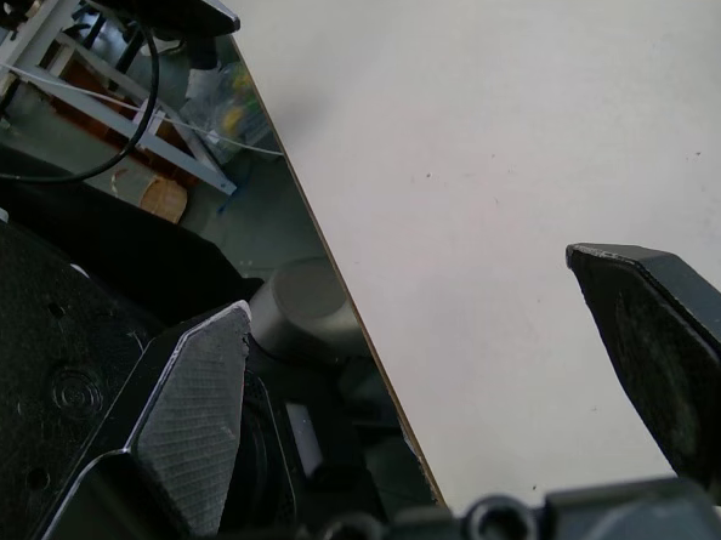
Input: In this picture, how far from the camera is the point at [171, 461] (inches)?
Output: 2.7 inches
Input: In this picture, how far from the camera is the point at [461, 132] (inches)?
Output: 9.9 inches
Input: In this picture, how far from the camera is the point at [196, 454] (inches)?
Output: 3.0 inches
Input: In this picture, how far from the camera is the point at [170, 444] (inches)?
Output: 2.7 inches
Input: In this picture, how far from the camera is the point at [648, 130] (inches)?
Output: 7.7 inches
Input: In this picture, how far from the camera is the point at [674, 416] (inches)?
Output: 2.7 inches
